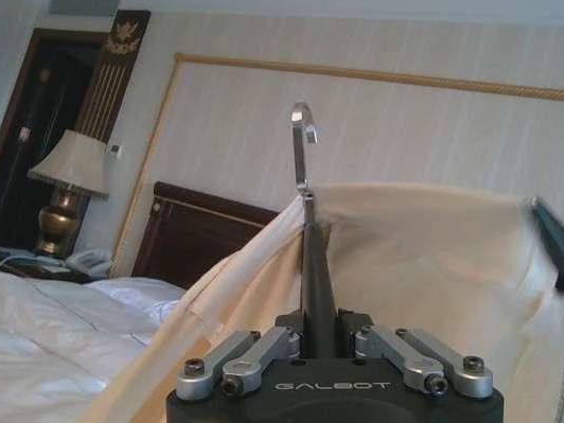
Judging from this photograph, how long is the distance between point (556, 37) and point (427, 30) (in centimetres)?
55.4

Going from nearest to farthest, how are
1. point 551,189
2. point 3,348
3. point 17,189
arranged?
1. point 3,348
2. point 551,189
3. point 17,189

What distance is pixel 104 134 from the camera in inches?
110.39

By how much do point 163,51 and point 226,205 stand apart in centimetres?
120.4

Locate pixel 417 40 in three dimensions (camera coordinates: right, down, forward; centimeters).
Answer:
(66.2, -83.5, 204.3)

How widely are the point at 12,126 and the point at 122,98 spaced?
1168 millimetres

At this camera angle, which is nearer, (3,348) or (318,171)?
(3,348)

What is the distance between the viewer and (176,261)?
2.302m

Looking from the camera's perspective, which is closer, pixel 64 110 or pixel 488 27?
pixel 488 27

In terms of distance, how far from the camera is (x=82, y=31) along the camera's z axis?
123.74 inches

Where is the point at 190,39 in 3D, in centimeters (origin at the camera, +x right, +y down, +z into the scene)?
(-56.9, -106.9, 265.6)

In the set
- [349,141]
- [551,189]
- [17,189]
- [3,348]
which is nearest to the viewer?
[3,348]

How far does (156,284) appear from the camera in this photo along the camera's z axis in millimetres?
2073

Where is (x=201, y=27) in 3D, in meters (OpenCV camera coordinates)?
(-0.493, -1.141, 2.640)

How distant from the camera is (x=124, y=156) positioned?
8.829ft

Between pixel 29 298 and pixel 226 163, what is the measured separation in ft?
4.100

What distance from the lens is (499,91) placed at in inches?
72.26

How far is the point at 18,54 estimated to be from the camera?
11.055ft

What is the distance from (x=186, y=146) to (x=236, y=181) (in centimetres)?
43.3

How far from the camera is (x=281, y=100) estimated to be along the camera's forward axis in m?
2.290

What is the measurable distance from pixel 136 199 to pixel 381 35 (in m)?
1.671

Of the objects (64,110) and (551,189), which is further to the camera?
(64,110)

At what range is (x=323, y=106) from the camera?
2176mm
